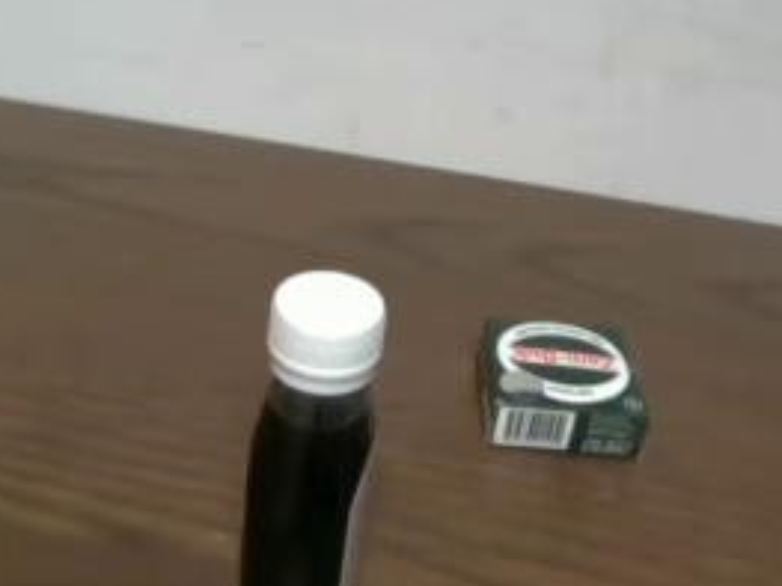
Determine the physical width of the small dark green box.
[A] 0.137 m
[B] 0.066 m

[B] 0.066 m

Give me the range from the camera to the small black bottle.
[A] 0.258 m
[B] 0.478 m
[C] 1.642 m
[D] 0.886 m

[A] 0.258 m

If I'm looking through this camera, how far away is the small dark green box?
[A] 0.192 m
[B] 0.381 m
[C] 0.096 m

[B] 0.381 m

